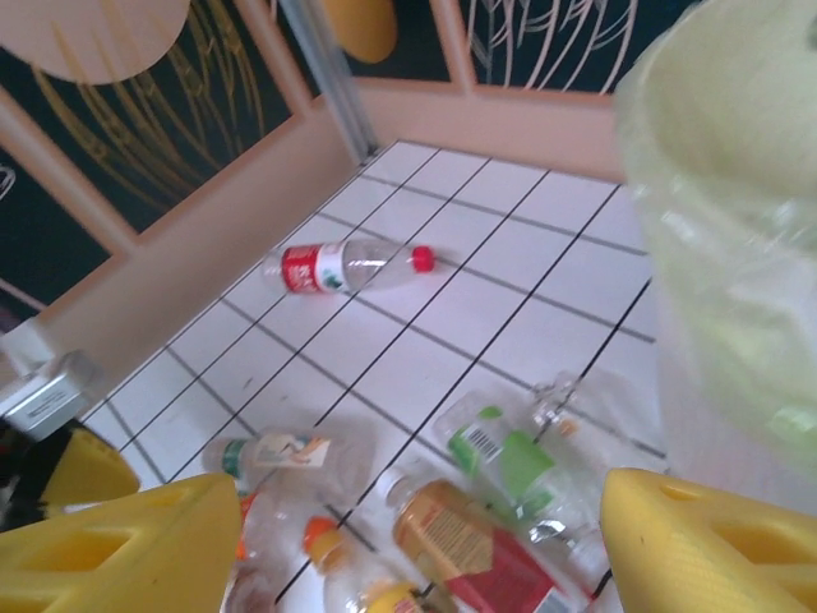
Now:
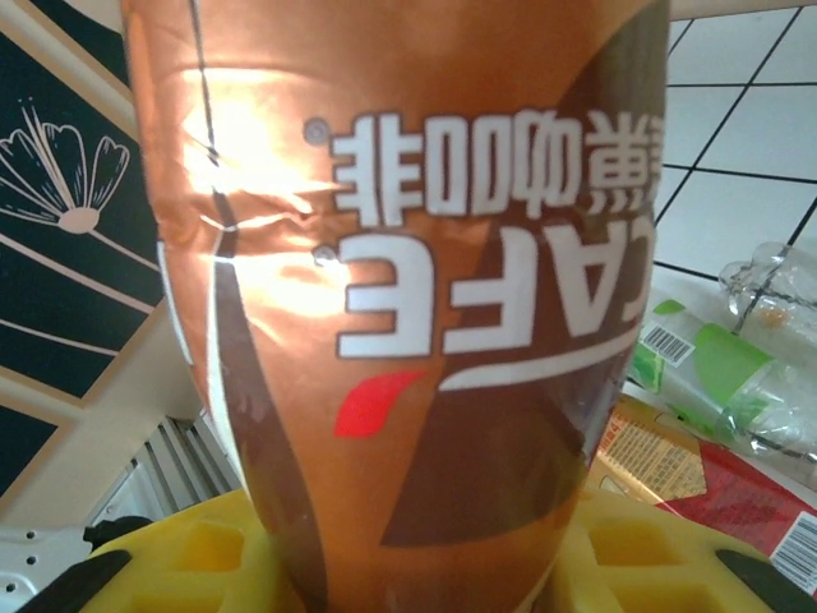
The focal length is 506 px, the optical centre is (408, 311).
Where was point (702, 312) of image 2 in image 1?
[514, 418]
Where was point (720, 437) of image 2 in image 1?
[511, 524]
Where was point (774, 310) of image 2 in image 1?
[569, 422]
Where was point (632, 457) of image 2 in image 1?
[443, 536]
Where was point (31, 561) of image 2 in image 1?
out of view
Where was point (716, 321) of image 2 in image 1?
[523, 428]
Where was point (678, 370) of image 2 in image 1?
[488, 467]
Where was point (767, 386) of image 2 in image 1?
[547, 486]
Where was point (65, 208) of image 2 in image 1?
out of view
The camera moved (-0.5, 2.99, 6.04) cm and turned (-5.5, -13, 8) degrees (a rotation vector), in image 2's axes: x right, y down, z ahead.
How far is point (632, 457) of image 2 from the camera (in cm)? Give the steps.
Same point in image 1: (443, 536)
Lens distortion: small
Without the rotation = (443, 536) rotated by (5.5, 13, -8) degrees = (587, 474)
Shift in x = 587 - 632 = -45 px
Pixels from centre = 587 - 408 = 179 px
Depth = (focal length × move right - pixels from centre × move ahead) / shift = (506 × (-0.5) - 179 × 6.04) / (-45) = (-253 - 1081.16) / (-45) = -1334.16 / (-45) = 29.6 cm
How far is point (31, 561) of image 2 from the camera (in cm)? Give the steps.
Same point in image 1: out of view, so can't triangulate
Depth by eye ≈ 35.9 cm
